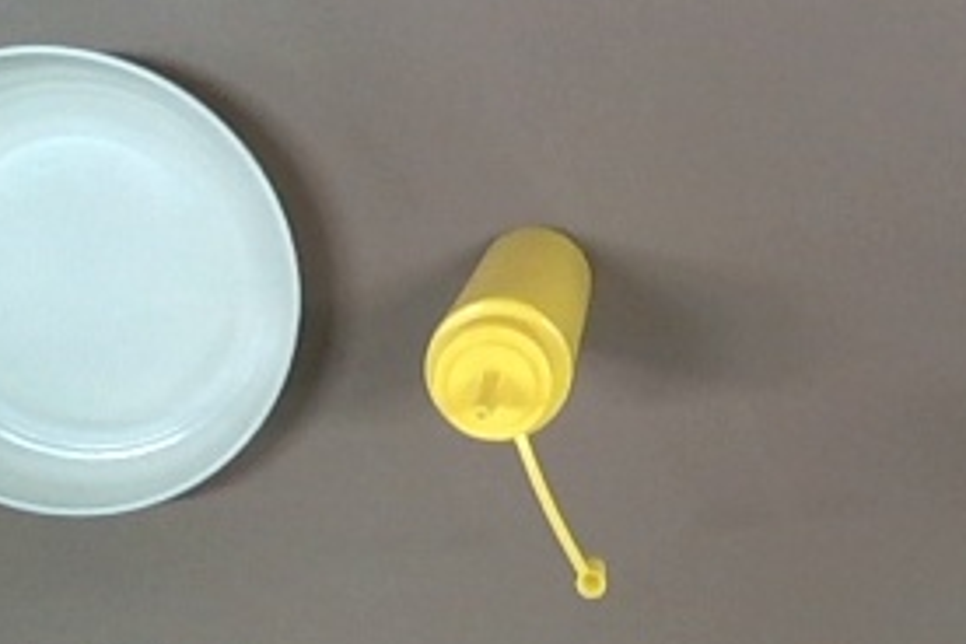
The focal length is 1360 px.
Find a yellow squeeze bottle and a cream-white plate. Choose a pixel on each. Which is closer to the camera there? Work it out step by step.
Yellow squeeze bottle: pixel (502, 348), depth ≈ 43.0 cm
Cream-white plate: pixel (61, 253), depth ≈ 57.1 cm
Depths: 43.0 < 57.1
Closer to the camera: yellow squeeze bottle
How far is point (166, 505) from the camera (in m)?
0.597
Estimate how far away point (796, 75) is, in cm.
55.9
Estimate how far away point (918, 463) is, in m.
0.590
